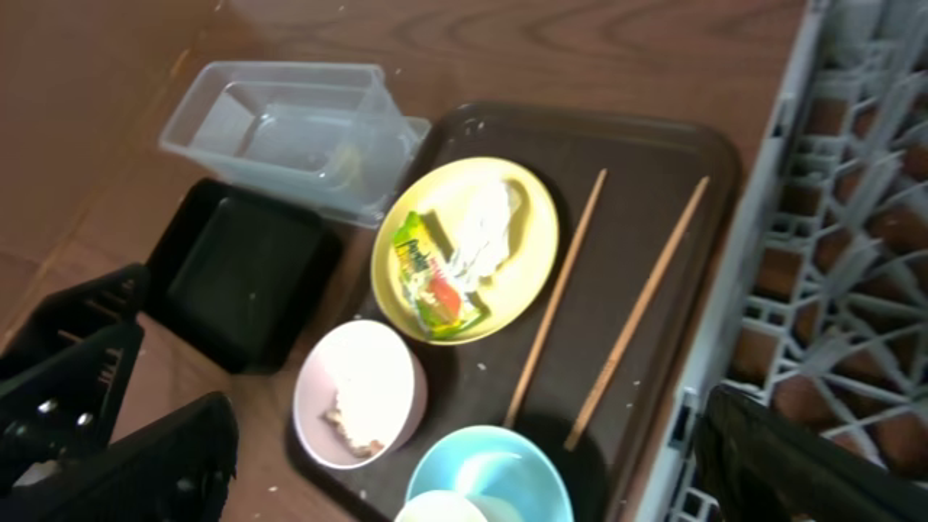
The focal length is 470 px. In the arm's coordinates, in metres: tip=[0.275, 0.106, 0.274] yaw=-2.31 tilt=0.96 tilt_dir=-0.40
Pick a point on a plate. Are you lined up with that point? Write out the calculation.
Plate: pixel (424, 205)
Spot straight below the gripper: (633, 472)
Offset right in the picture ≈ -0.167 m
Offset up in the picture ≈ 0.253 m
Picture right, in the arm's axes = (cos(yaw), sin(yaw)) = (cos(-2.31), sin(-2.31)) = (-0.674, -0.739)
Picture up, in the arm's axes = (-sin(yaw), cos(yaw)) = (0.739, -0.674)
Move = offset right × picture right + offset up × picture up = -0.167 × (-0.674, -0.739) + 0.253 × (0.739, -0.674) = (0.300, -0.047) m
New position = tip + move = (0.275, 0.106) + (0.300, -0.047) = (0.575, 0.059) m
Distance to move = √(0.300² + (-0.047)²) = 0.304 m
Lined up (within 0.02 m)? 0.304 ≥ 0.02, so no
